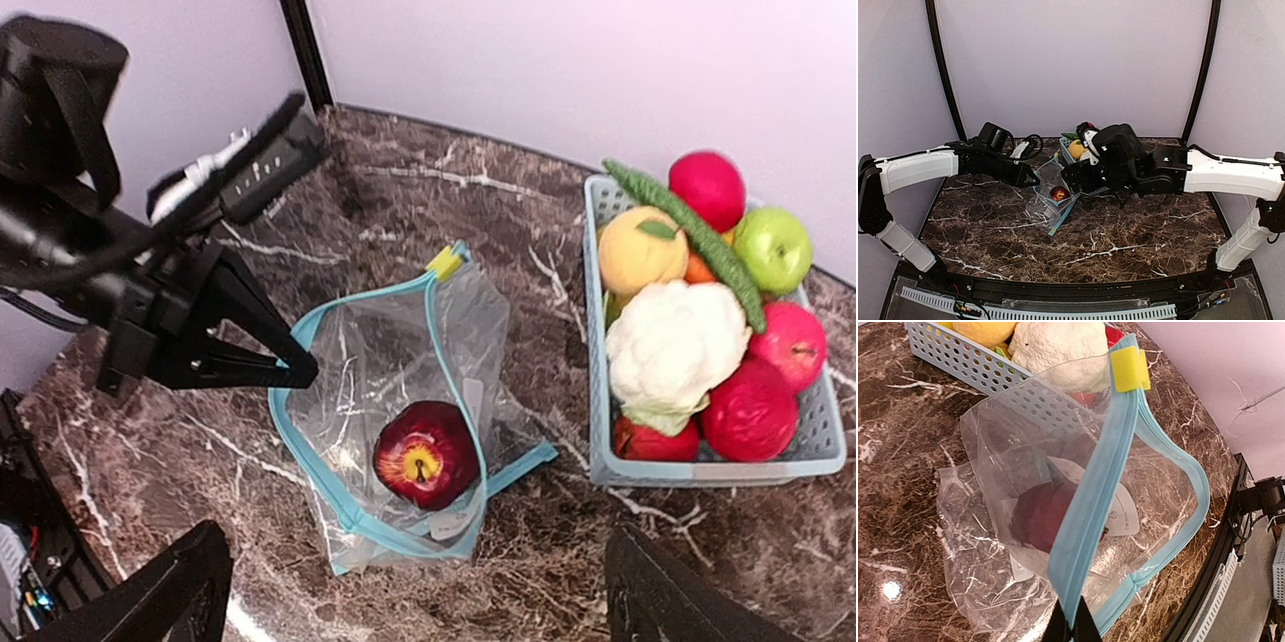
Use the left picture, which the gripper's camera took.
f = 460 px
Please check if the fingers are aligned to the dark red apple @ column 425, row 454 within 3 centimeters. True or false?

False.

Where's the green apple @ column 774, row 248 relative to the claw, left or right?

right

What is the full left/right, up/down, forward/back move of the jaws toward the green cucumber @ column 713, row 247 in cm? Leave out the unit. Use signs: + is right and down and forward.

(23.5, -0.8, 24.2)

